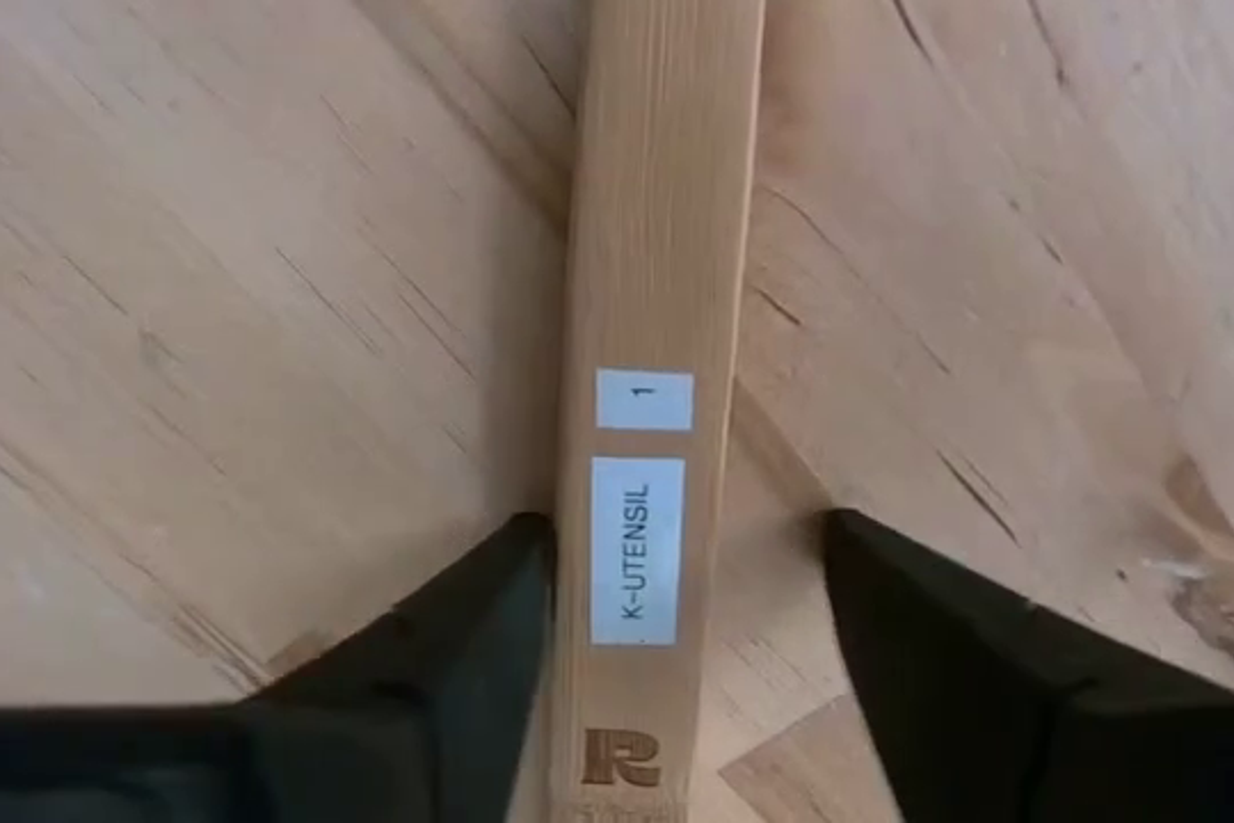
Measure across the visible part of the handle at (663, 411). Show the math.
Actual size ≈ 2.0 cm
Edge pixels: (563, 404), (727, 416)
Size in pixels = √((727 − 563)² + (416 − 404)²) = 164 px
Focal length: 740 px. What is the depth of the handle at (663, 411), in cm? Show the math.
Distance from the camera = focal length × actual size ÷ size in pixels = 740 × 2.0 ÷ 164 = 9.0 cm
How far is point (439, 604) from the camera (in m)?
0.074
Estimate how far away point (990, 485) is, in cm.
10.0
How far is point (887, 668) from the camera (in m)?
0.085
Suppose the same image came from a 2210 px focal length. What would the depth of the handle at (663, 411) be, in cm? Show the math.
Distance from the camera = focal length × actual size ÷ size in pixels = 2210 × 2.0 ÷ 164 = 27.0 cm
